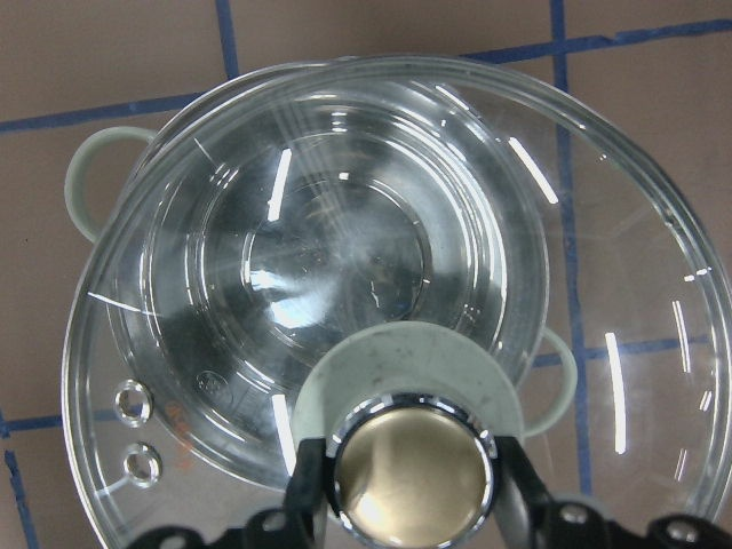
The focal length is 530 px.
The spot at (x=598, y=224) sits 41.0 cm from the camera.
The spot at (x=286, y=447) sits 26.9 cm from the camera.
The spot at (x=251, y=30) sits 38.8 cm from the camera.
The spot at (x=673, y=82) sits 39.2 cm from the camera.
